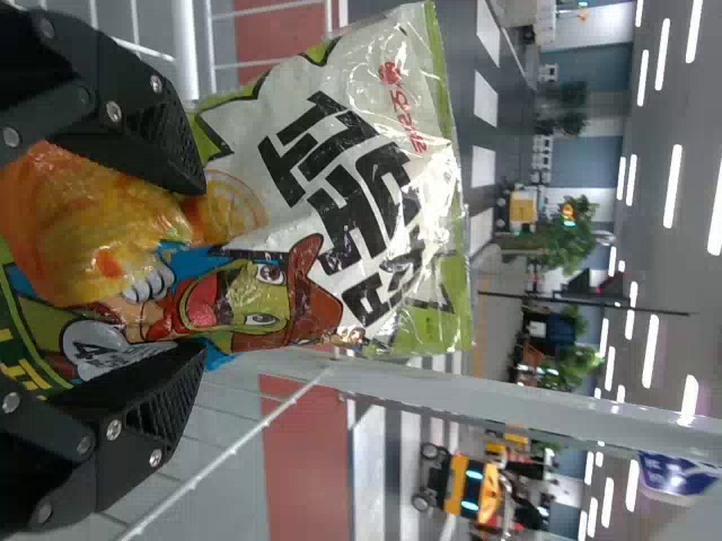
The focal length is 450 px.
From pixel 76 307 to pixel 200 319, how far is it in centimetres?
4.5

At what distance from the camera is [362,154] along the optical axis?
0.191 metres

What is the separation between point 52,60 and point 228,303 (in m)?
0.094

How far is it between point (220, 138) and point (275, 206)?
0.045 metres

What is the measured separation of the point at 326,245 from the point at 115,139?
84 millimetres

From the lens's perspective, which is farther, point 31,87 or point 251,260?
point 251,260

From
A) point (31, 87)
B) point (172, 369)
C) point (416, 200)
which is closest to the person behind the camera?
point (31, 87)

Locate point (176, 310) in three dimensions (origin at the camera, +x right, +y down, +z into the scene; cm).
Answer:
(-6.9, 1.6, 16.2)

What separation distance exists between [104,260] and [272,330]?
0.211ft

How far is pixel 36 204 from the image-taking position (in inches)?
6.01

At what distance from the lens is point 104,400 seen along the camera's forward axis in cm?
11.6

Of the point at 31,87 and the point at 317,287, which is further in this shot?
the point at 317,287

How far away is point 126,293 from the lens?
0.160 metres

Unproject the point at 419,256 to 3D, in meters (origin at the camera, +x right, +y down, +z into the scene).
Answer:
(0.026, -0.006, 0.215)

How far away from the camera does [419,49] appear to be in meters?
0.211

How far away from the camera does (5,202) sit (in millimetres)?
151

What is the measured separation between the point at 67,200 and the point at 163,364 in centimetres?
6.8

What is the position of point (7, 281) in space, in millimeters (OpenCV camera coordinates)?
(-129, 5, 158)

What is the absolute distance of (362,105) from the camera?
0.653ft

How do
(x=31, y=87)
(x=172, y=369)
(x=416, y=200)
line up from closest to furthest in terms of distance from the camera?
(x=31, y=87)
(x=172, y=369)
(x=416, y=200)

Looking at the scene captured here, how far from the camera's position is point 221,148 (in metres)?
0.195

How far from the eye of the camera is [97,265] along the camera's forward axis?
0.151 meters

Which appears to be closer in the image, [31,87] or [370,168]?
[31,87]
